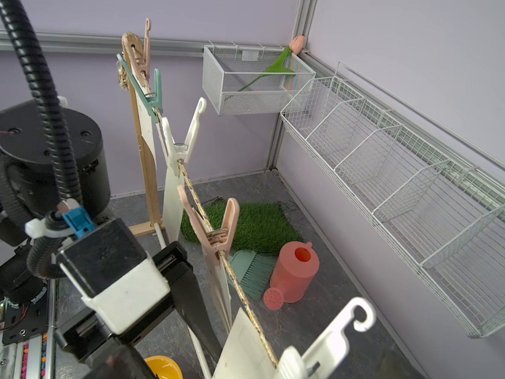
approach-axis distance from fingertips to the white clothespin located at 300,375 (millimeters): 8
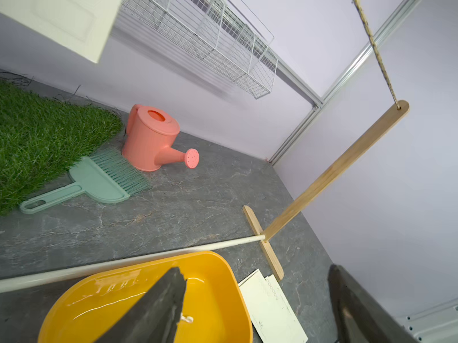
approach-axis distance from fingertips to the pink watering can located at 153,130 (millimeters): 345
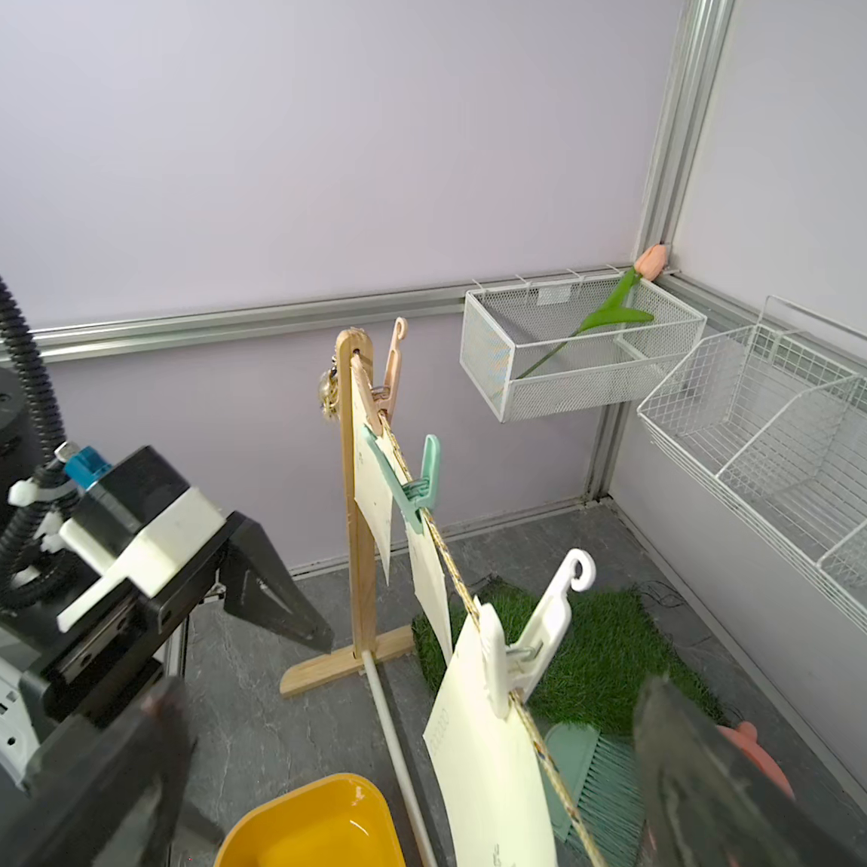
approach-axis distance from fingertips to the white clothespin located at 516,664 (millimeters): 79
